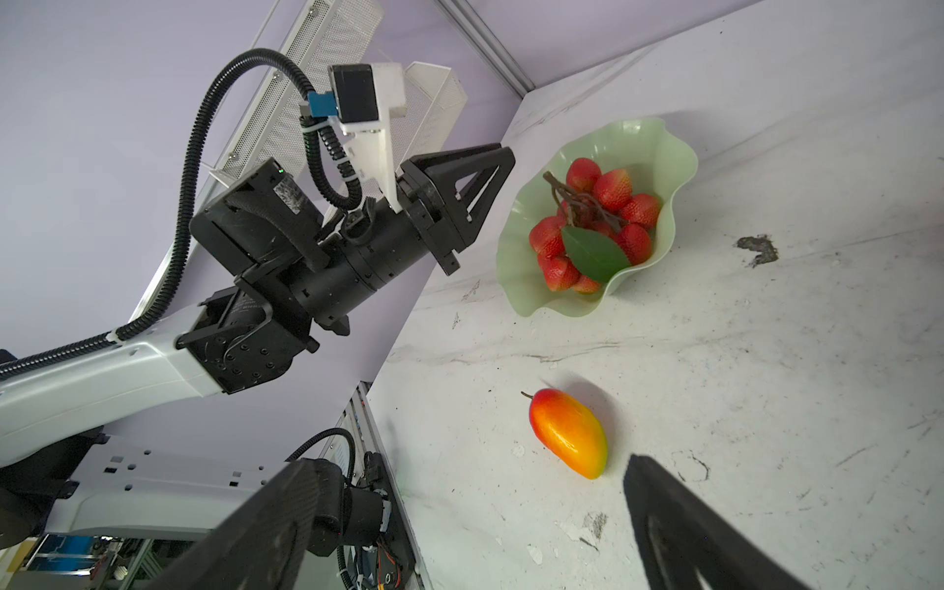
Along the gripper's forward direction, how far do the fingertips have left to the pale green fruit bowl located at x=637, y=146? Report lengths in inches. Tell me briefly.
=> Approximately 12.2 inches.
How far must the arm move sideways so the gripper is aligned with the pale green fruit bowl located at x=637, y=146? Report lengths in inches. Tell me briefly.
=> Roughly 7.3 inches right.
Seen from my wrist camera, is the pale green fruit bowl located at x=637, y=146 above or below my line, and how far? Report lengths in inches. Tell me briefly.
=> You need 2.1 inches up.
